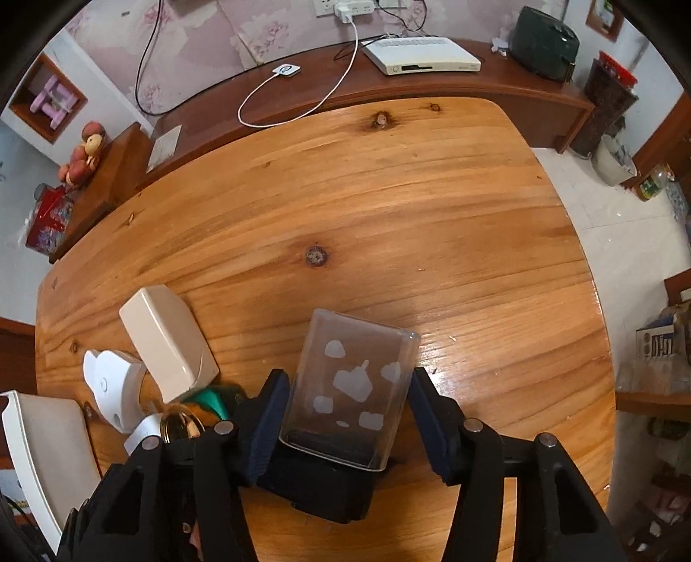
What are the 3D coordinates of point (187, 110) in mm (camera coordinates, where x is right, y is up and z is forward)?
(-586, 706, 632)

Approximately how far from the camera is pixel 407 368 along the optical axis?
106mm

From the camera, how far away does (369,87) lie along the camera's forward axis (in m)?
0.525

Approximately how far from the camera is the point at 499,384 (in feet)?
0.383

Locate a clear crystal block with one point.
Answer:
[352,381]

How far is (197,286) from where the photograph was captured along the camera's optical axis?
14.7 cm

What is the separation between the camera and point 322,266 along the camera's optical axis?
0.139 metres

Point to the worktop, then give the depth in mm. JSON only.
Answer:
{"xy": [389, 208], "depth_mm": 142}

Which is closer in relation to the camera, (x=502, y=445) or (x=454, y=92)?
(x=502, y=445)

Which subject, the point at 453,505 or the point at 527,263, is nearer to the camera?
the point at 453,505

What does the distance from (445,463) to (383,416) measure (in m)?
0.040

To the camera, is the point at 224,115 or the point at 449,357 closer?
the point at 449,357

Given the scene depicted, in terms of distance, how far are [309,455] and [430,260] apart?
11.0cm

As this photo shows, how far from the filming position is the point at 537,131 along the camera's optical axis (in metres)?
0.707

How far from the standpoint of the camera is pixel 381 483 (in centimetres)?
11.3

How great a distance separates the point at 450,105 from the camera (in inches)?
6.13

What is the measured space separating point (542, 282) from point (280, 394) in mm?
148

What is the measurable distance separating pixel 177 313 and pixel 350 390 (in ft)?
0.320

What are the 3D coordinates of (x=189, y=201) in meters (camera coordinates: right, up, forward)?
(-0.120, 0.078, 0.163)
